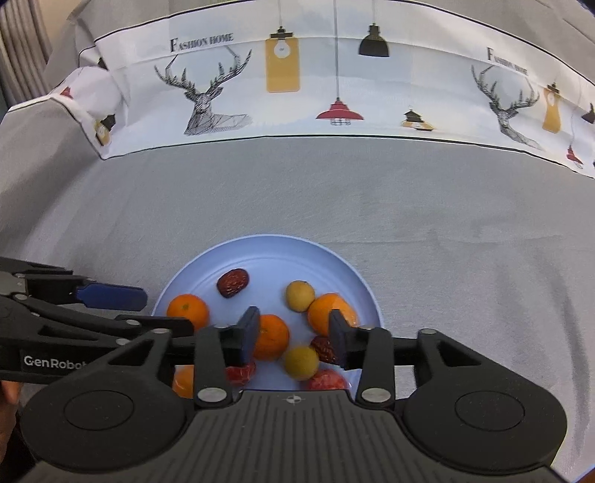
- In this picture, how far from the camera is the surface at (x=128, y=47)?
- 0.37 meters
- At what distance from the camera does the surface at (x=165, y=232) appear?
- 0.32 meters
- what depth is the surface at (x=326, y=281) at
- 0.26 meters
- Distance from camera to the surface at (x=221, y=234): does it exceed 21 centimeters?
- Yes
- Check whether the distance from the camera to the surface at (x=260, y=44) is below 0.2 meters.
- No
